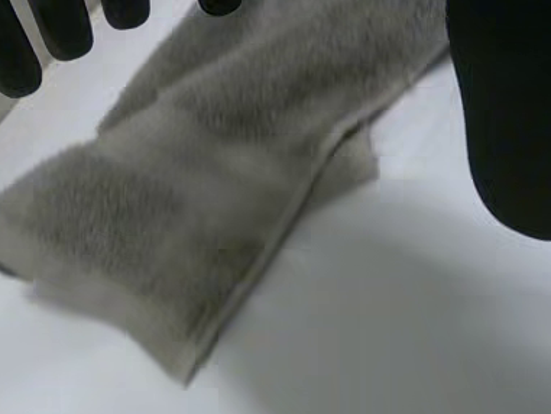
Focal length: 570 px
real distance point (25, 18) to point (99, 317) ... 18.6 in
distance from camera to point (275, 197) ... 9.8 in
more remote of point (25, 18) and point (279, 142) ... point (25, 18)
real distance point (93, 404) to point (275, 197) ... 4.6 in
Distance (point (67, 329), point (279, 142)) ... 5.6 in
